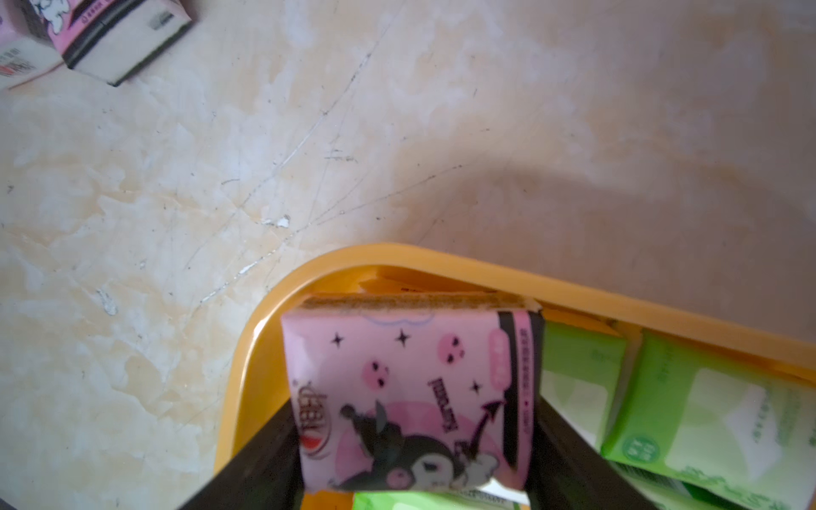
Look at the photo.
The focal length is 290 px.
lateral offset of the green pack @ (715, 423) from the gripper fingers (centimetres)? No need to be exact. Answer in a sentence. The left/right gap between the gripper fingers and the green pack @ (715, 423) measures 11 cm to the right.
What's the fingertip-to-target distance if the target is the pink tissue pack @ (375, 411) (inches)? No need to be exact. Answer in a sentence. The straight-line distance between the gripper tips and the pink tissue pack @ (375, 411) is 1 in.
